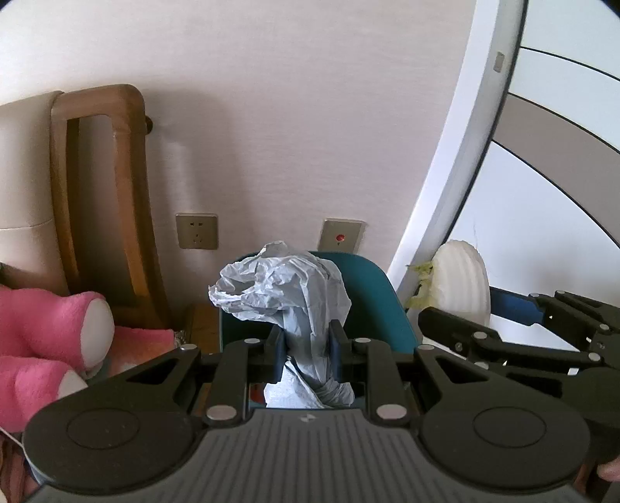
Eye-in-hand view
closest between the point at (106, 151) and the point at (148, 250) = the point at (106, 151)
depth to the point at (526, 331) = 32.5 centimeters
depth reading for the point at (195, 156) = 43.3 centimeters
